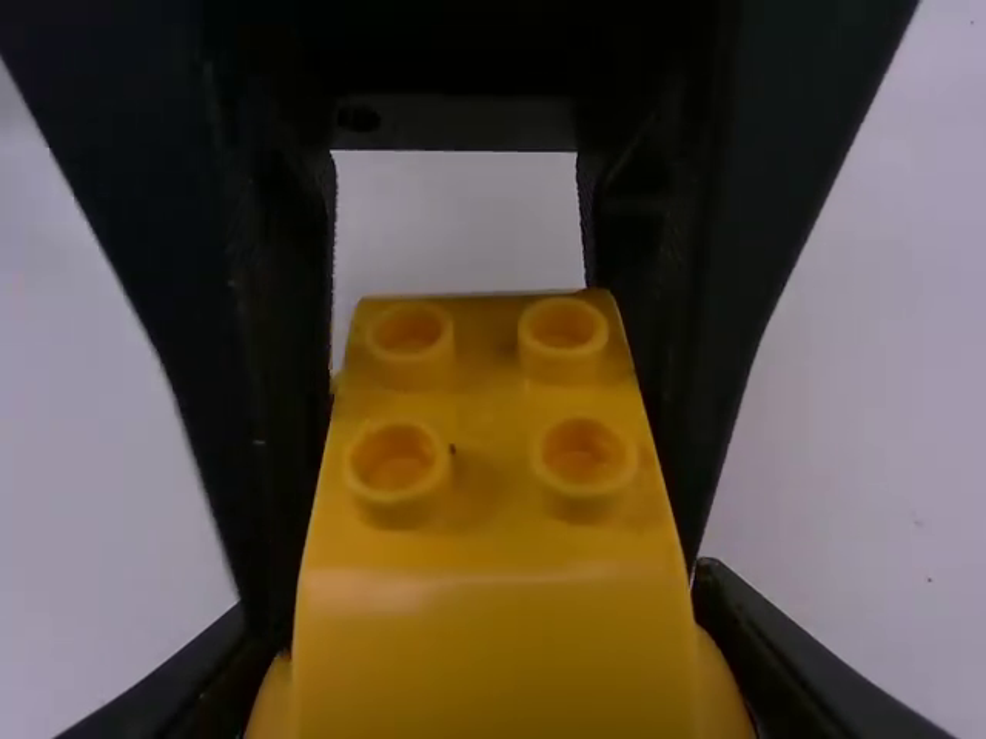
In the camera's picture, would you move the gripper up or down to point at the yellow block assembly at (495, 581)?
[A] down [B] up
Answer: B
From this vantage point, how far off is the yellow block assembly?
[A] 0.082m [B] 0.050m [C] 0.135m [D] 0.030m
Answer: B
